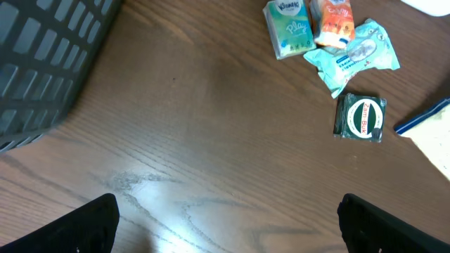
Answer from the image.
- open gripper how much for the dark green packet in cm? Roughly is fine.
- 6 cm
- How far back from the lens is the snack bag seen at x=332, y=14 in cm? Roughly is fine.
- 29 cm
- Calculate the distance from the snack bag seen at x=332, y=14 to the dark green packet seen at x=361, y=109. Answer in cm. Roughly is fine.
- 14 cm
